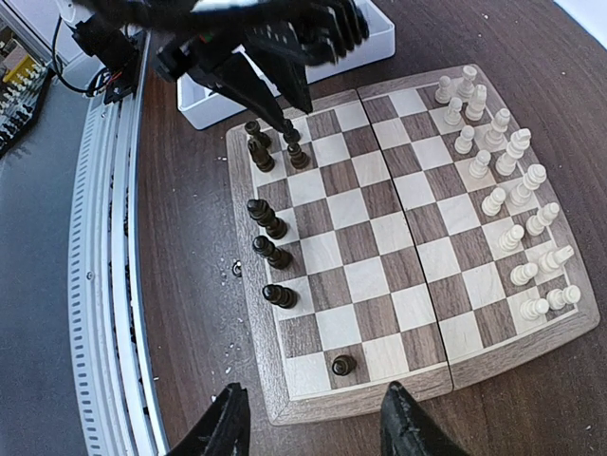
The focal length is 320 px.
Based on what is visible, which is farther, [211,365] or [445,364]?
[211,365]

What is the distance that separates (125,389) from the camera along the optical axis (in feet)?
0.906

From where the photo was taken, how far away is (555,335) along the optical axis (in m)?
0.190

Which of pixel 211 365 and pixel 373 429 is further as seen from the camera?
pixel 211 365

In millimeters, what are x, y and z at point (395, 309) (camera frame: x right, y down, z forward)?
(65, 62, 229)

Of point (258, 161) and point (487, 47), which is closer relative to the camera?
point (258, 161)

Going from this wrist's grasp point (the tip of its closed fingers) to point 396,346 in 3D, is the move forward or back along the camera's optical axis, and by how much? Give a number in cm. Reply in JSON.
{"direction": "forward", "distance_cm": 12.7}

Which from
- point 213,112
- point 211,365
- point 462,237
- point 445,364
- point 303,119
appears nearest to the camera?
point 445,364

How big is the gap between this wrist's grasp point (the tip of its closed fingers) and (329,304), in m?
0.150

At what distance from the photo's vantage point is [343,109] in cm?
30.1

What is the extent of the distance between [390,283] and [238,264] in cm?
13.9

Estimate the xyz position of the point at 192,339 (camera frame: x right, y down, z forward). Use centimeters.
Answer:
(-11.1, 10.8, 28.1)

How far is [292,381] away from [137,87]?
0.487 metres

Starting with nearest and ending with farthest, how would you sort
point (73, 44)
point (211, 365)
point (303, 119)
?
point (211, 365), point (303, 119), point (73, 44)

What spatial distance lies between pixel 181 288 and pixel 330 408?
0.183 m

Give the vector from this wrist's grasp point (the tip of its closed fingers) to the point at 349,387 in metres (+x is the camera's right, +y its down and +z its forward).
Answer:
(0.029, 0.064, 0.124)

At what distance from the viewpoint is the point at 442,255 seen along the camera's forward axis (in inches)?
9.22

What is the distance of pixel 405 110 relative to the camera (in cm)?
28.6

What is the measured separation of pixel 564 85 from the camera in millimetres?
284

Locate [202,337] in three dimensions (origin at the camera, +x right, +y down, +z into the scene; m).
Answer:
(-0.099, 0.105, 0.279)

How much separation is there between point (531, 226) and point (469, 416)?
0.530 ft

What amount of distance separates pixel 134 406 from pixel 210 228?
210mm

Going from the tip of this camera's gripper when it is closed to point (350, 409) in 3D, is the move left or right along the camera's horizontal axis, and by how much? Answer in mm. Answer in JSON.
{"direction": "right", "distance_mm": 29}

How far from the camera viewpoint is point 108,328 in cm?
30.4

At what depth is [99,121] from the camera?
0.439 m

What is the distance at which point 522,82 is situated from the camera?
0.979 feet

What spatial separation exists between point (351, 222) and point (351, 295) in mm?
59
